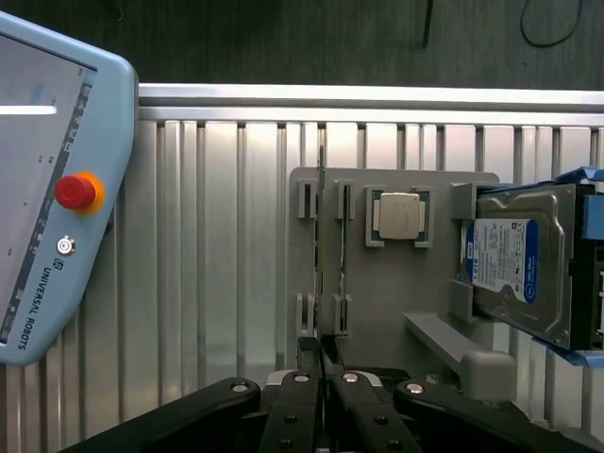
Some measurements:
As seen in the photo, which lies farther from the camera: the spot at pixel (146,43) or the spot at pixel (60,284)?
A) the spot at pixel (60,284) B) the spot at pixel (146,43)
B
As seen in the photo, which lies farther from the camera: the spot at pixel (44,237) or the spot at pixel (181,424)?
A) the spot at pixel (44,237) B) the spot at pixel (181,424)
A
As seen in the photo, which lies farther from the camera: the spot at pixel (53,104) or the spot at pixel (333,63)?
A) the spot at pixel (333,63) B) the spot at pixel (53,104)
A
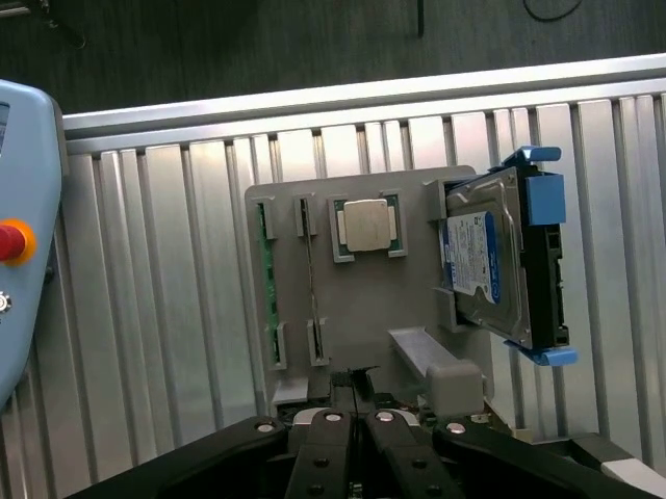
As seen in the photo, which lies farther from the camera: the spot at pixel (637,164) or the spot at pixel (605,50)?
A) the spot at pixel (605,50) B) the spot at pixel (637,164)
A
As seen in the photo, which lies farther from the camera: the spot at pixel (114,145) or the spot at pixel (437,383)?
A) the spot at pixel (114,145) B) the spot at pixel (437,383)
A
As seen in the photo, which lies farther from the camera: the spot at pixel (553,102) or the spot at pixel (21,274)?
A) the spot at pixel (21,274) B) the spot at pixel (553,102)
B
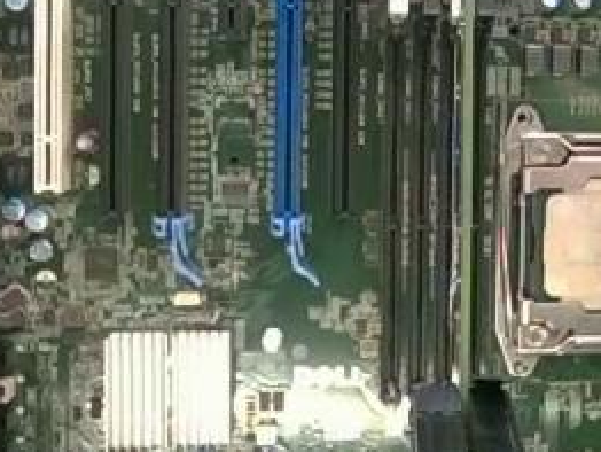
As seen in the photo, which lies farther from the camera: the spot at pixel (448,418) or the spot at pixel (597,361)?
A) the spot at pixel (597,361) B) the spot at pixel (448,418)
A
